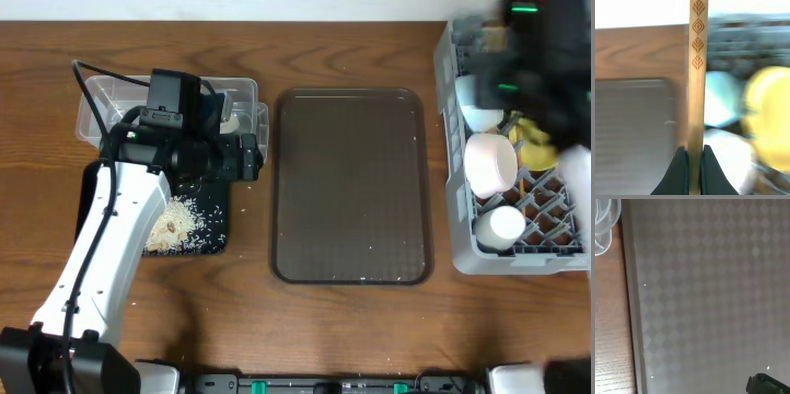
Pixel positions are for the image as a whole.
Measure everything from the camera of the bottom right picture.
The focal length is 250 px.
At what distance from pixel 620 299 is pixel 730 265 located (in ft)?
0.47

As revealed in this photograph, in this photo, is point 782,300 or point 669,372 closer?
point 669,372

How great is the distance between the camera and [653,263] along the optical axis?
10.65 inches

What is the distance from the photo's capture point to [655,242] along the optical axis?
10.64 inches

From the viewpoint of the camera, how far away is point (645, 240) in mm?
264

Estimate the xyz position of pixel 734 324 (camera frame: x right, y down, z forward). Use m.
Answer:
(0.050, 0.035, 0.330)

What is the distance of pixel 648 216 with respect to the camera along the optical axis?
0.870 ft

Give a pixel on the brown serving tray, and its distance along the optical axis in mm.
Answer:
(723, 277), 318 mm

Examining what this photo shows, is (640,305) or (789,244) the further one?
(789,244)

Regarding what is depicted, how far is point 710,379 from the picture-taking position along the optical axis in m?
0.32

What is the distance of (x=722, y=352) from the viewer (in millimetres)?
324

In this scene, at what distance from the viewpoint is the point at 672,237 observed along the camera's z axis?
28.0cm

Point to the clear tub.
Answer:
(600, 215)

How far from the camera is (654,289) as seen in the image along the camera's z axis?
0.27 m

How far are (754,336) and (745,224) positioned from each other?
144 mm

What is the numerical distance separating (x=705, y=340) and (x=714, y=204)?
0.16 metres

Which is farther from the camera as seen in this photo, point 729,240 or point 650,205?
point 729,240

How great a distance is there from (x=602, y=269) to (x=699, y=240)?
118 mm

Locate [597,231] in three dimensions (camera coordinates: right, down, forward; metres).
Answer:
(-0.057, -0.040, 0.144)
